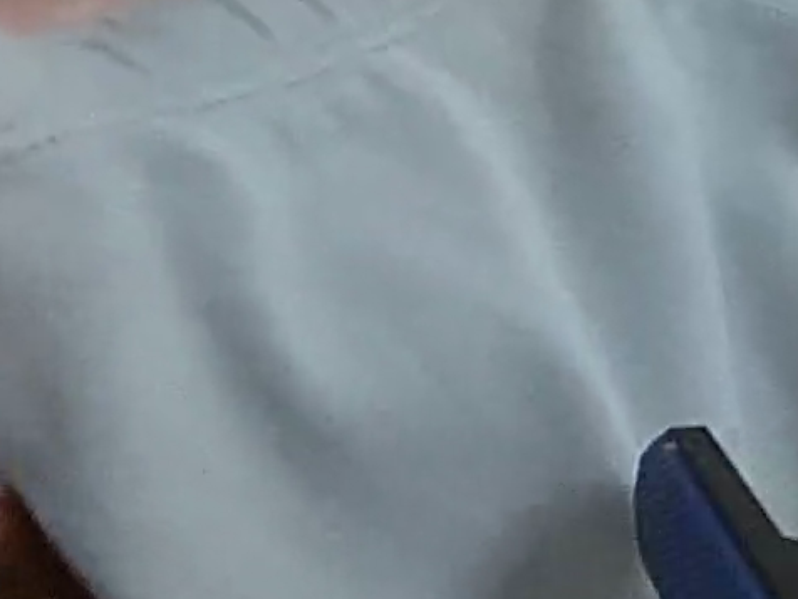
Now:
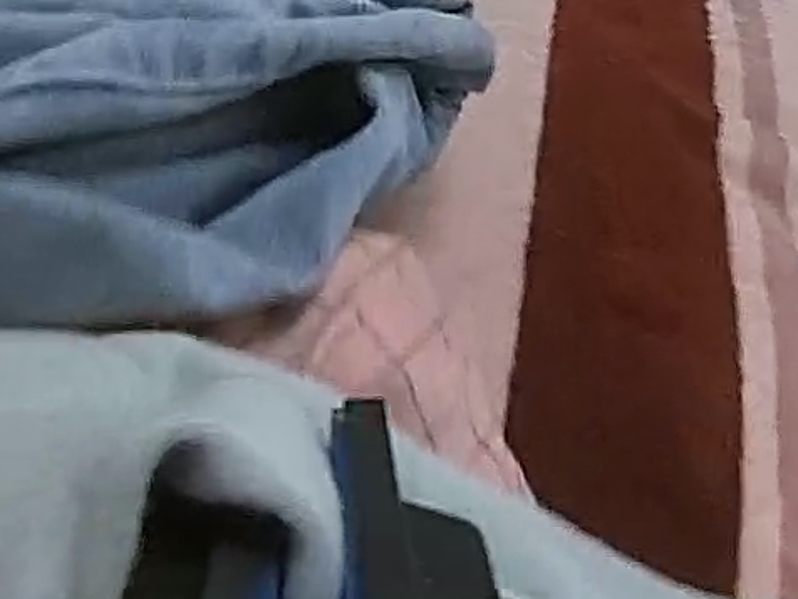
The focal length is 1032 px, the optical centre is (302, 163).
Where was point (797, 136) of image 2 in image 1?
out of view
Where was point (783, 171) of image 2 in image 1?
out of view
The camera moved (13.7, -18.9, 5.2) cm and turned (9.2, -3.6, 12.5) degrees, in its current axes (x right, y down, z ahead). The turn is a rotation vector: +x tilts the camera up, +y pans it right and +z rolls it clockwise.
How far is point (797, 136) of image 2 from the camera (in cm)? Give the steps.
In image 1: out of view, so can't triangulate
Depth by eye ≈ 40.1 cm
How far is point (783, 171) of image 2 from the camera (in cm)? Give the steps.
In image 1: out of view, so can't triangulate
Depth by eye ≈ 38.2 cm
